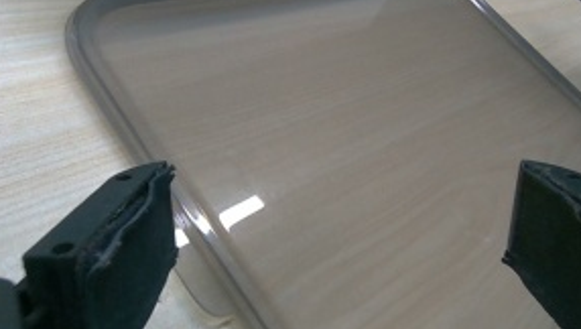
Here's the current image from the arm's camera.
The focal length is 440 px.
What's farther from the viewpoint: the surface at 449,66 or the surface at 200,248? Answer in JSON.
=> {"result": "surface at 449,66"}
Of the surface at 386,167 and the surface at 389,283, which one is farther from the camera? Answer in JSON.
=> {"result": "surface at 386,167"}
When you look at this photo, can you tell me which of the two, the surface at 423,228 or the surface at 342,92, is positioned farther away from the camera that took it? Answer in JSON.
=> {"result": "surface at 342,92"}
Looking at this photo, what's the depth of the surface at 145,212 (millimetres)? Answer in JSON.
=> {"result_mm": 82}
How far does the surface at 449,66 sit from the surface at 389,283 (millimetres)? Answer in JSON.
=> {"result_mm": 173}
